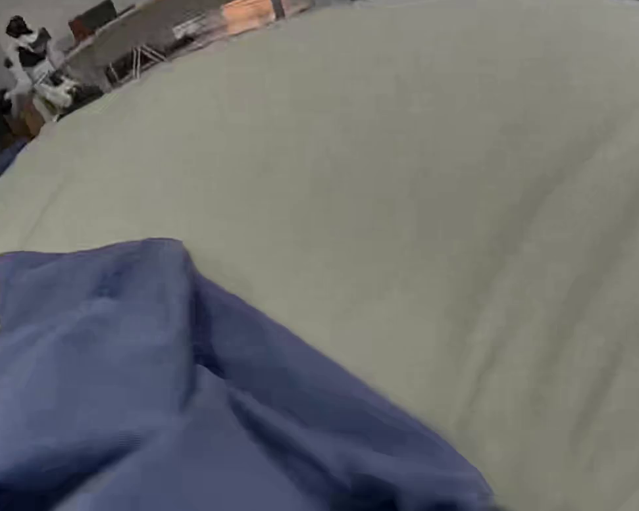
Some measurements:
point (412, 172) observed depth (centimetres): 18.5
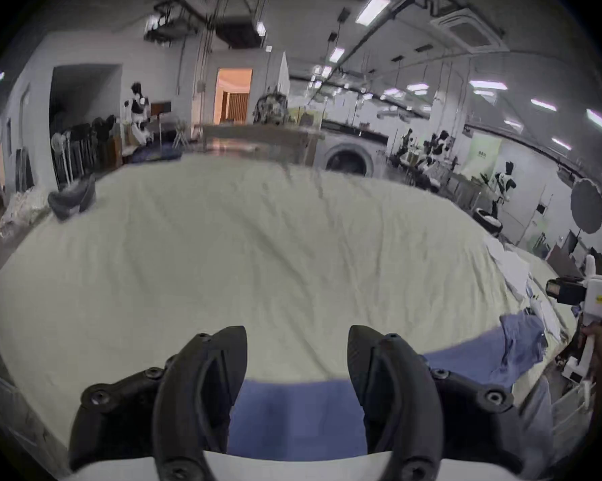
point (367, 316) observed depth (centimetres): 27.6
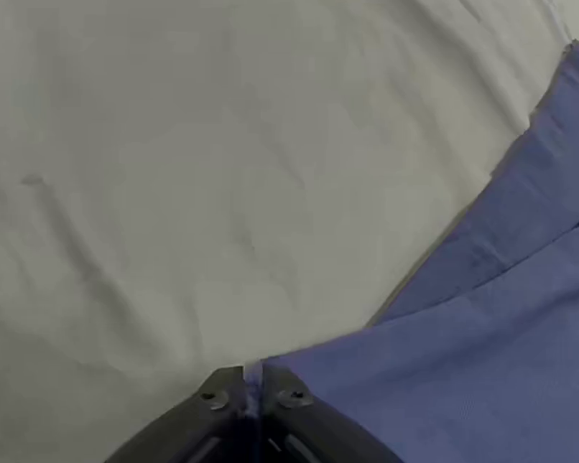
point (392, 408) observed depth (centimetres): 15.0
